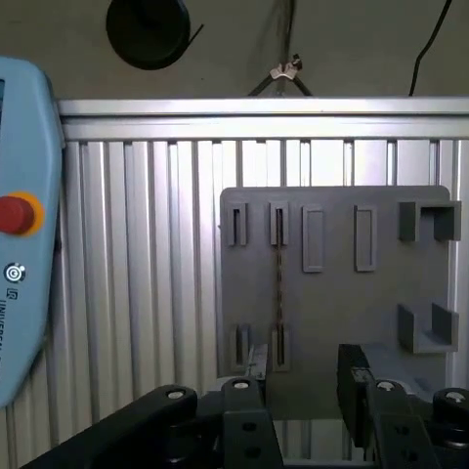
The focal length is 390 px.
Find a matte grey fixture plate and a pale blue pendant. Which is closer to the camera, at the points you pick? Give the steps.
Matte grey fixture plate: at (368, 292), depth ≈ 35.1 cm
Pale blue pendant: at (4, 245), depth ≈ 31.4 cm
Compare the depths: 31.4 < 35.1
Answer: pale blue pendant
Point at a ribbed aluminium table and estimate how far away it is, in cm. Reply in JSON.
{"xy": [134, 245], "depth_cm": 35.2}
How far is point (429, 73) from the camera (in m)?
1.14
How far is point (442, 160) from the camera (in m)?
0.35
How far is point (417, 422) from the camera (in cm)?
8.9
